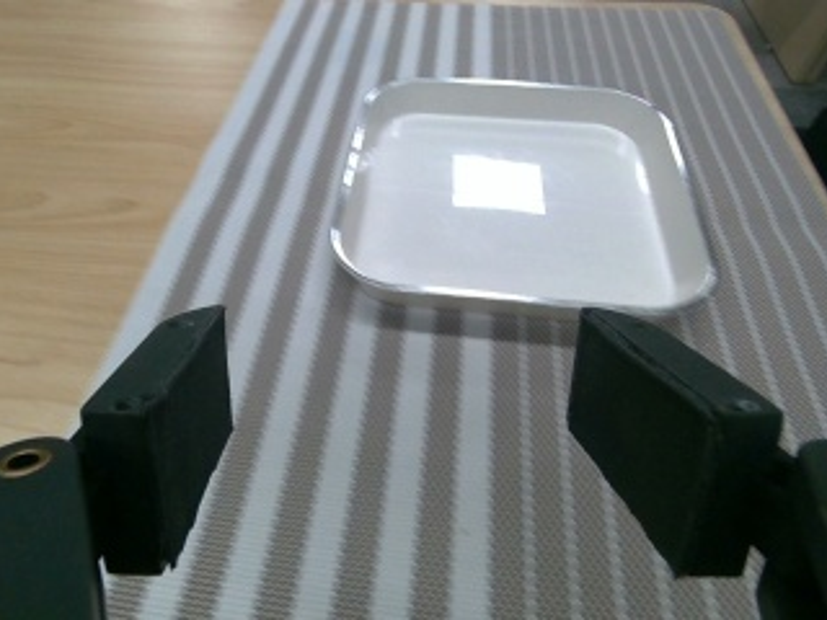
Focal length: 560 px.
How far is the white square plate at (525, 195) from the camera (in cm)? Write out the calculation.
True span ≈ 15.6 cm
Edge pixels: (345, 186), (696, 209)
Apparent span = √((696 − 345)² + (209 − 186)²) = 352 px
Depth = focal length × true span ÷ apparent span = 560 × 15.6 ÷ 352 = 24.8 cm
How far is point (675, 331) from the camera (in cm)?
22.1
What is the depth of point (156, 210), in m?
0.277
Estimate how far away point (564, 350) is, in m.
0.217
